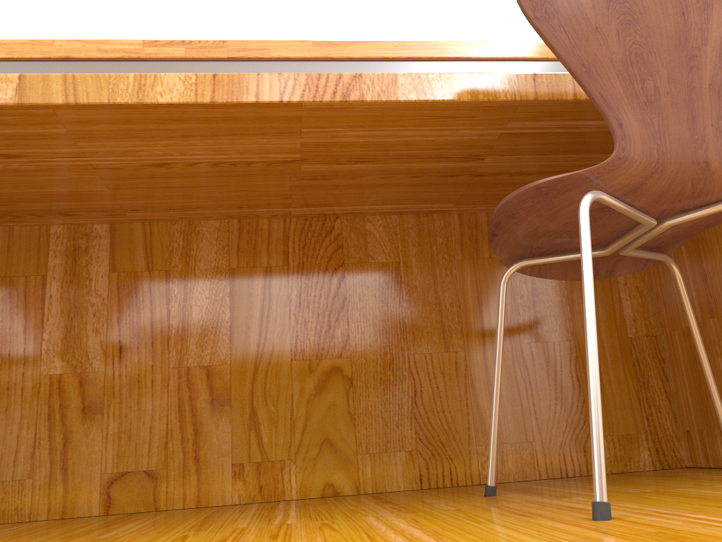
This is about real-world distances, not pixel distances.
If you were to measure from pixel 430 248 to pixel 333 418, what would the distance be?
41cm

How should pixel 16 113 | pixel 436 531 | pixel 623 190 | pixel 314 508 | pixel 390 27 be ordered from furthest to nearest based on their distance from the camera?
pixel 390 27
pixel 314 508
pixel 16 113
pixel 623 190
pixel 436 531

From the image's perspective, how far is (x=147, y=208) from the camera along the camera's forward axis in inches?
47.7

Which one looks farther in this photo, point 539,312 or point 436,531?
point 539,312

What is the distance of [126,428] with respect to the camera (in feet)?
3.82

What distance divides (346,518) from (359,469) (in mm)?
415

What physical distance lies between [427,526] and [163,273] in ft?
2.66

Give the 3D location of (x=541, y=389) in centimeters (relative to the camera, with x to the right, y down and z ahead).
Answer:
(37, 24, 127)

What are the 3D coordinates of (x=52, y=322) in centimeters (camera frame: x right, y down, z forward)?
(-59, 10, 120)

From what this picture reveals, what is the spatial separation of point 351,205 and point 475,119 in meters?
0.37

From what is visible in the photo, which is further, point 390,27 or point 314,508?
point 390,27

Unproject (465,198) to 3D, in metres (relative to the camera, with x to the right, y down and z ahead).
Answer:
(0.21, -0.15, 1.28)

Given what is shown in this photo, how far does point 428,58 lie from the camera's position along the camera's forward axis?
1.51 metres

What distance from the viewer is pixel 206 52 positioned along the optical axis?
1.45 m

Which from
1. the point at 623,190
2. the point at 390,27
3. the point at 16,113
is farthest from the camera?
the point at 390,27

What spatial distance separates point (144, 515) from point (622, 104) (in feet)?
3.17

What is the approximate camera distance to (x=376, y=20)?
4680 mm

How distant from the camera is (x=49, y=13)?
4810mm

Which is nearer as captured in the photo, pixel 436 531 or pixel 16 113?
pixel 436 531

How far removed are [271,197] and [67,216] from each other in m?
0.40

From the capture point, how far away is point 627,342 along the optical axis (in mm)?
1312

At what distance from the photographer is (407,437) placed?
1.21 metres

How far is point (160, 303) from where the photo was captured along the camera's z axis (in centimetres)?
124
